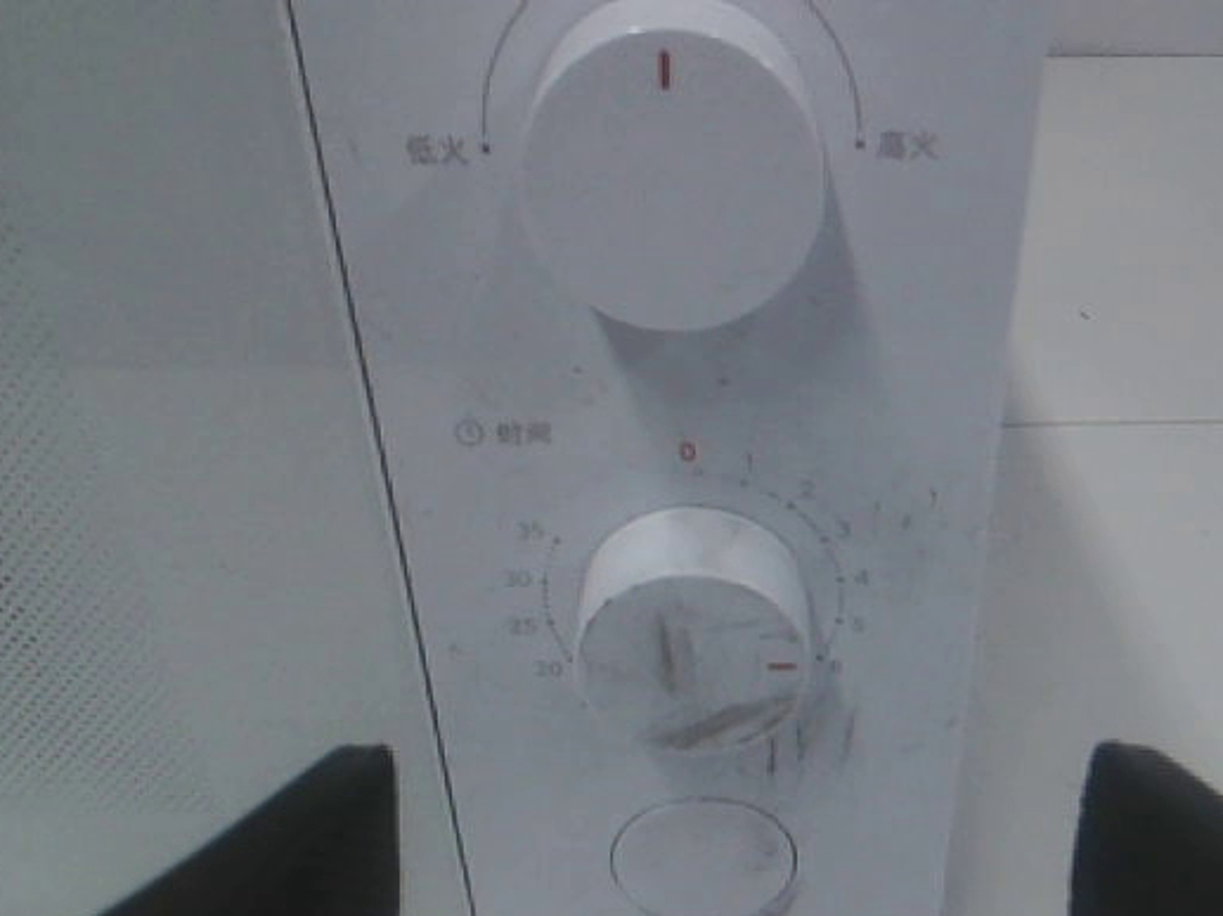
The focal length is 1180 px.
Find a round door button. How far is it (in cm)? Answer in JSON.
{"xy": [696, 860], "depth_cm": 22.7}
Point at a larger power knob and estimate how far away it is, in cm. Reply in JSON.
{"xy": [675, 162], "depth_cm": 13.8}
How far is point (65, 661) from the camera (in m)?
0.201
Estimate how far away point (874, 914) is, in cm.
23.7
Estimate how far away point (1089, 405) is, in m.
0.477
